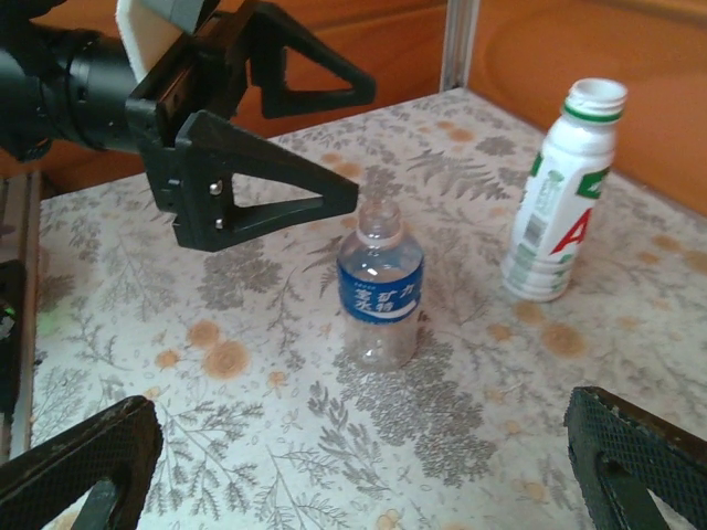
[request] Is the white bottle at (570, 168) more or less of a hazard to an arm working on the left side of the view than to one on the right?
[reply] less
[request] Suppose the planner mirrors the frame horizontally. Which side, right or left, holds the bottle cap at (594, 99)?
[reply] left
[request] Should someone behind the camera, looking the same way, grab the white bottle at (570, 168) with their right or left hand if they want to reach across their body?
[reply] left
